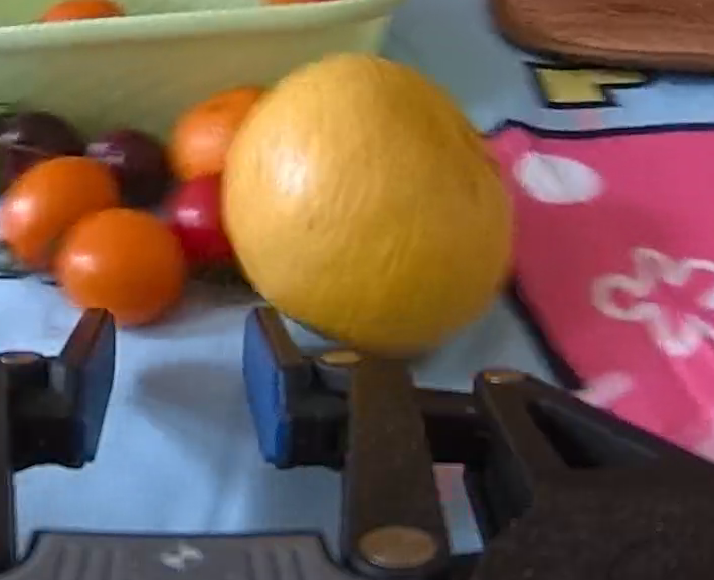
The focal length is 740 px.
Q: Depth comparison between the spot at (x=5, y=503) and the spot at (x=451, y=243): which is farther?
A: spot at (x=451, y=243)
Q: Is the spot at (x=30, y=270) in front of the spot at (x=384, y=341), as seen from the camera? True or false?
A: False
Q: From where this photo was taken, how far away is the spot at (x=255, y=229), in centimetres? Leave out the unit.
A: 14.7
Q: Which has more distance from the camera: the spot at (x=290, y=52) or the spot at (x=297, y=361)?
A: spot at (x=290, y=52)
